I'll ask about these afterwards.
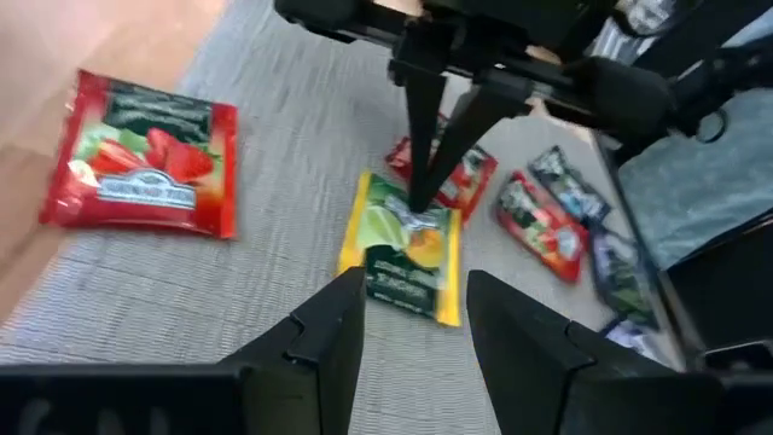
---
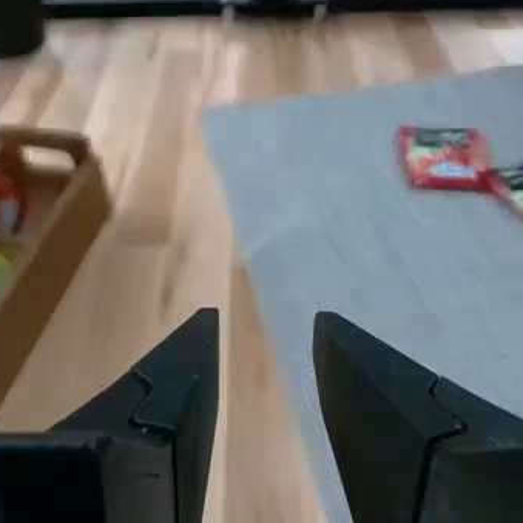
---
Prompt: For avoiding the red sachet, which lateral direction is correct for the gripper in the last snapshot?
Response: Left

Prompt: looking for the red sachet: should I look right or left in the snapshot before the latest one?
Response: Left

